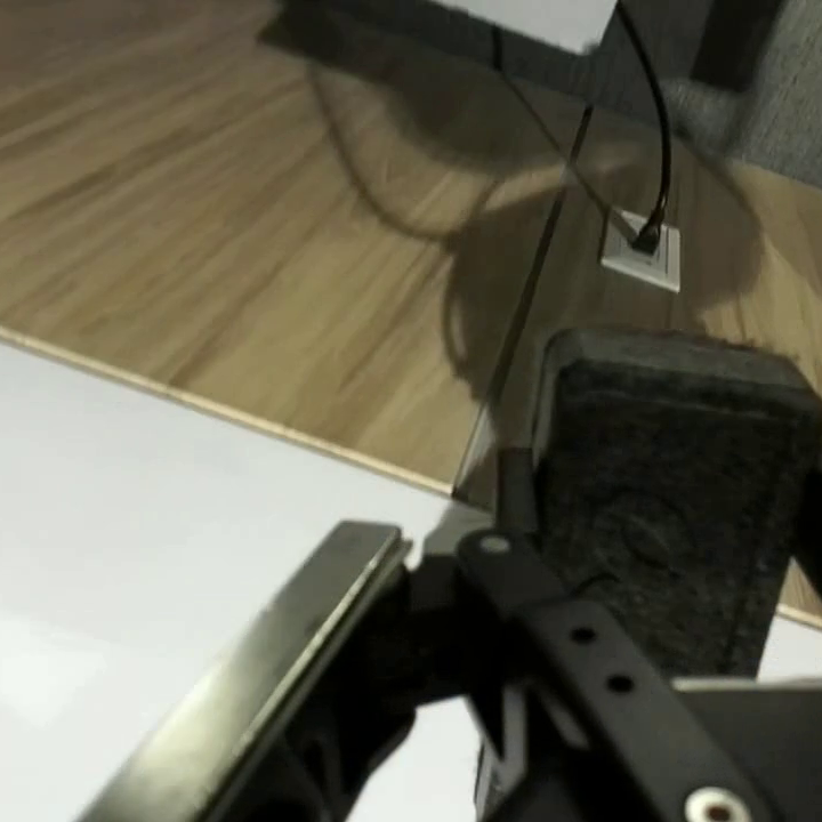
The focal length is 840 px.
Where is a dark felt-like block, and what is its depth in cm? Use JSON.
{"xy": [676, 434], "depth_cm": 14.3}
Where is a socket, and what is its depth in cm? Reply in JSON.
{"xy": [643, 252], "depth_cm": 84.9}
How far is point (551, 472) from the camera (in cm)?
14.4
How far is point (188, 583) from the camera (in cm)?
39.7
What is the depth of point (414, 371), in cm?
57.6
